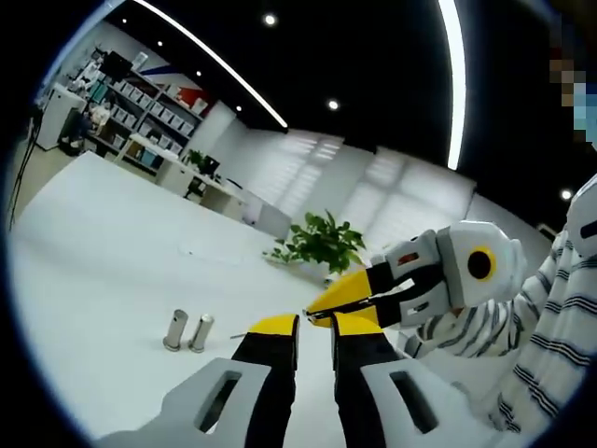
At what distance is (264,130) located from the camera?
488.2 centimetres

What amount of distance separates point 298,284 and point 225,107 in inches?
222.97

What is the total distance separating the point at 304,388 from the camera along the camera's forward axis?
252 millimetres

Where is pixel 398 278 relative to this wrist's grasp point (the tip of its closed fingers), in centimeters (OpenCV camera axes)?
(6.5, -1.9, 2.6)

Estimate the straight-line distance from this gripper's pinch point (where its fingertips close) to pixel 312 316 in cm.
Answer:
1.3

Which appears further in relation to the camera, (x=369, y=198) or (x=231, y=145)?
(x=231, y=145)

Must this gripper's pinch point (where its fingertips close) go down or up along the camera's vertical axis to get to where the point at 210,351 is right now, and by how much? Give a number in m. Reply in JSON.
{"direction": "down", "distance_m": 0.124}

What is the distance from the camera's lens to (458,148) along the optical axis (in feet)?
5.35

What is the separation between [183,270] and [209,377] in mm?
417

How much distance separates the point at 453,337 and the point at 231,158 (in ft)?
19.55

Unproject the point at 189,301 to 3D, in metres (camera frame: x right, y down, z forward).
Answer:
(-0.225, 0.136, 0.296)

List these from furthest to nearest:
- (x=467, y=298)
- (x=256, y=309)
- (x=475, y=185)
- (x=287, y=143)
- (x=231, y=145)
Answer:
(x=231, y=145), (x=287, y=143), (x=475, y=185), (x=256, y=309), (x=467, y=298)

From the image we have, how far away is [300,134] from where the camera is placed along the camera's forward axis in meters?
4.05

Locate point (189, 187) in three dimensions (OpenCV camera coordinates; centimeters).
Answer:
(-241.9, -82.3, 333.0)

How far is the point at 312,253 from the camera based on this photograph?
3.120ft

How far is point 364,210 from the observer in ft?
9.18

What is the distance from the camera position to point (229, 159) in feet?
17.06

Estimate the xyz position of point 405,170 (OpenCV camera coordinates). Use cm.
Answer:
(142.9, -88.6, 267.7)

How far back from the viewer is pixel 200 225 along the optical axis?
0.72 m

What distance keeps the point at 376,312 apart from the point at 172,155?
11.898 feet

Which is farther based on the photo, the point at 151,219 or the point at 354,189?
the point at 354,189

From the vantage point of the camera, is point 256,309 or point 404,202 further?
point 404,202

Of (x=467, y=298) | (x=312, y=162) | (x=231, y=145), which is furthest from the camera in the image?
(x=231, y=145)

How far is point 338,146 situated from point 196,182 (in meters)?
2.87

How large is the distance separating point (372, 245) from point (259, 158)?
336.8 centimetres

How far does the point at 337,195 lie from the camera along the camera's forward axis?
3085mm

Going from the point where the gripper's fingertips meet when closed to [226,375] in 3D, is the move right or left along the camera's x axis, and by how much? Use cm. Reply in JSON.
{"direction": "left", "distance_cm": 3.3}
